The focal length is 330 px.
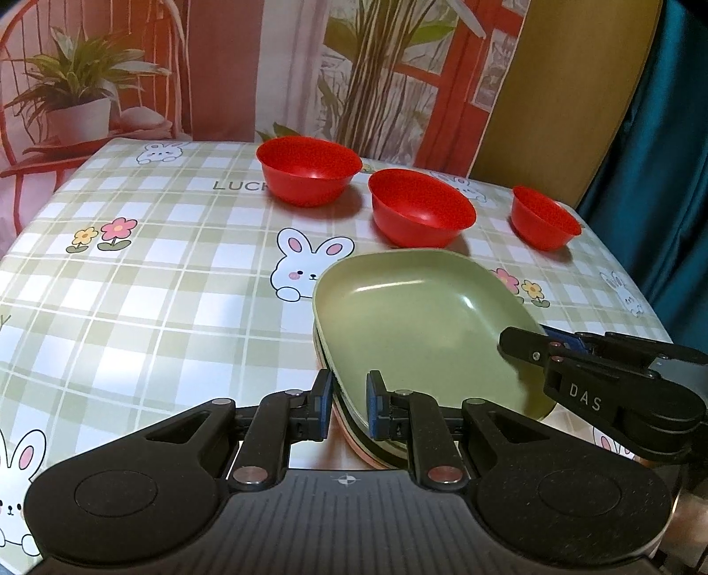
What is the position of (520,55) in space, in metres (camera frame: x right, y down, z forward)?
(0.277, -0.379, 0.360)

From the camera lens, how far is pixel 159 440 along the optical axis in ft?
0.221

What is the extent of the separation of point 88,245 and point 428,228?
0.321 m

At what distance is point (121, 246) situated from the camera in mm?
249

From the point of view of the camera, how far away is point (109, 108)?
366 mm

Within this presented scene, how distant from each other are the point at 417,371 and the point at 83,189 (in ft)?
1.383

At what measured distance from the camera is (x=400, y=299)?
22.5 cm

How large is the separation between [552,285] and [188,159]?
0.485 metres

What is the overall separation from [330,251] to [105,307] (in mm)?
200

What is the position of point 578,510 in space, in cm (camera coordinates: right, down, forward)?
(4.2, 3.9, 3.8)

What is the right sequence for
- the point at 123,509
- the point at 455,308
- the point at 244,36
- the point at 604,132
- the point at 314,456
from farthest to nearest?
the point at 604,132
the point at 244,36
the point at 455,308
the point at 314,456
the point at 123,509

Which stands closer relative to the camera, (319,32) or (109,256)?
(109,256)

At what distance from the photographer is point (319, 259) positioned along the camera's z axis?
0.285m

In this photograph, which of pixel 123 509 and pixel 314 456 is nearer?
pixel 123 509

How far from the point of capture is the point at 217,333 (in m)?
0.215

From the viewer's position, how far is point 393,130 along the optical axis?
0.483 metres

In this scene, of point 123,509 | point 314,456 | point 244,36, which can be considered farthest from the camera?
point 244,36

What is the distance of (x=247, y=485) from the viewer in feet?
0.179

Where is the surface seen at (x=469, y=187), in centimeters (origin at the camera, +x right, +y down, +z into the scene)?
(19.5, -17.0, 47.4)

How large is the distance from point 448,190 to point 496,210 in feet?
0.480

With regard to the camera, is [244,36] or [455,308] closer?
[455,308]

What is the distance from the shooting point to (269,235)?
296 mm

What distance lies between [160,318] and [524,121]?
59.9 centimetres
